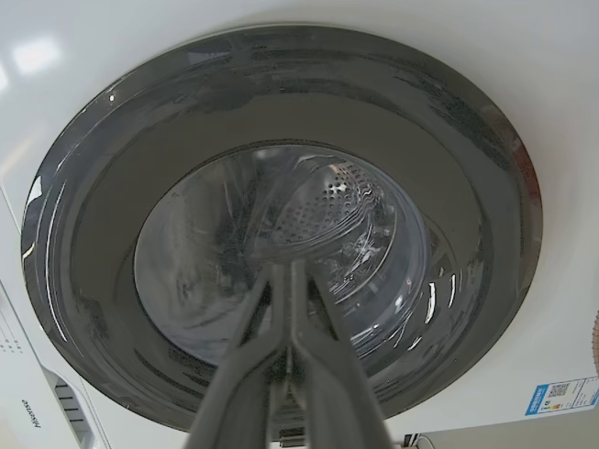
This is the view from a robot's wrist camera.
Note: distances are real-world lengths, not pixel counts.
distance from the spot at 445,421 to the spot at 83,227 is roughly 53.6 centimetres
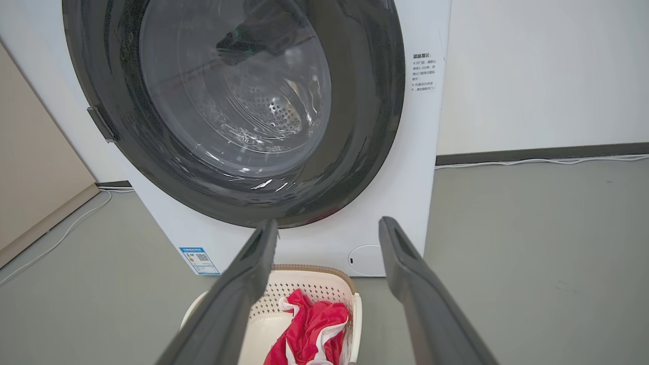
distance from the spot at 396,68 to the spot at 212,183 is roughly 36.1 centimetres
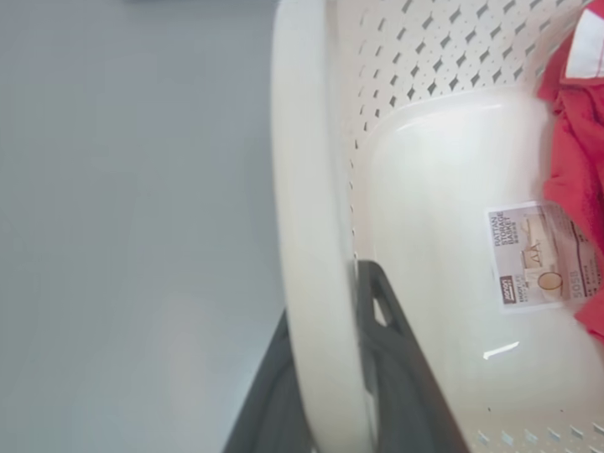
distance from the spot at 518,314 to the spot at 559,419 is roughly 5.3 centimetres
